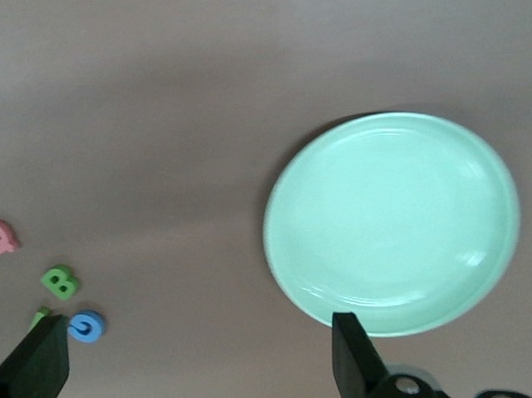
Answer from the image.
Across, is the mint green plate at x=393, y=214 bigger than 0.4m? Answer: no
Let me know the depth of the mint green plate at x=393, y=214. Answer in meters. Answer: about 0.381m
